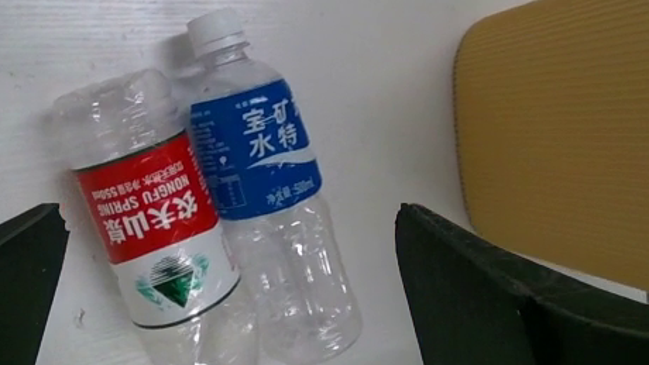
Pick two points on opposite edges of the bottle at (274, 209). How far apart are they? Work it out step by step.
True span ~ 20.8 cm
Endpoints: (206, 14), (326, 358)
Span in pixels = sqrt((326 - 206)**2 + (358 - 14)**2) = 364 px
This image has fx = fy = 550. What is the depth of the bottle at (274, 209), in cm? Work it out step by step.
Distance = focal length * true span / span in pixels = 550 * 20.8 / 364 = 31.4 cm
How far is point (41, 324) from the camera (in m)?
0.135
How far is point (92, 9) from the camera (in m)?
0.313
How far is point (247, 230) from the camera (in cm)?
31.1
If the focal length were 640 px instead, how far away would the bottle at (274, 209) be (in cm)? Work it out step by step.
Distance = focal length * true span / span in pixels = 640 * 20.8 / 364 = 36.6 cm
